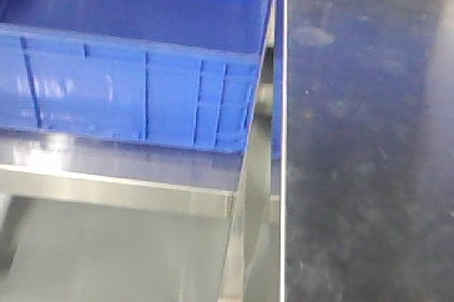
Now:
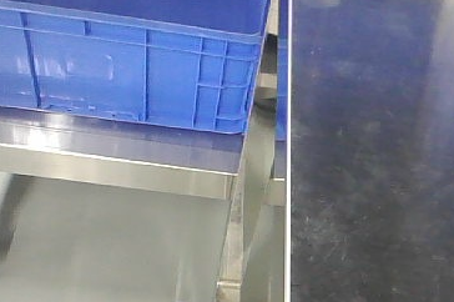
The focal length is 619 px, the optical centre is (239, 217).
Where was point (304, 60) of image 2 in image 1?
[299, 99]
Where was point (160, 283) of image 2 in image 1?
[162, 298]
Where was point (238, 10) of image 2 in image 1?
[237, 28]
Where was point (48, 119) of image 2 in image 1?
[48, 140]
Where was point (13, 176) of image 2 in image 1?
[13, 197]
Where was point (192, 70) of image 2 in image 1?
[192, 90]
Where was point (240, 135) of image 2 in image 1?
[239, 154]
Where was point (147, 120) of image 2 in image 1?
[147, 139]
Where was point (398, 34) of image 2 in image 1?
[392, 70]
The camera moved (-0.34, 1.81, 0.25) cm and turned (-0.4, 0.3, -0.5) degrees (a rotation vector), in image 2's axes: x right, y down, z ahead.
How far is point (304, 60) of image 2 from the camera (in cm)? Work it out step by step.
Match in image 1: (299, 99)
Lens distortion: small
Without the rotation = (299, 99) rotated by (0.4, -0.3, 0.5) degrees = (297, 95)
Shift in y = 95 - 60 = 35 px
Pixels from centre = 95 - 217 = -122 px
Depth = (focal length * move down - pixels from centre * move ahead) / shift = (619 * 1.81 - (-122) * 0.25) / 35 = (1120.39 - (-30.5)) / 35 = 1150.89 / 35 = 32.9 cm
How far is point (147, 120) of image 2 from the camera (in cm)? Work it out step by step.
Match in image 1: (147, 139)
Lens distortion: small
Without the rotation = (147, 139) rotated by (0.4, -0.3, 0.5) degrees = (144, 134)
Shift in y = 134 - 120 = 14 px
Pixels from centre = 134 - 217 = -83 px
Depth = (focal length * move down - pixels from centre * move ahead) / shift = (619 * 1.81 - (-83) * 0.25) / 14 = (1120.39 - (-20.75)) / 14 = 1141.14 / 14 = 81.5 cm
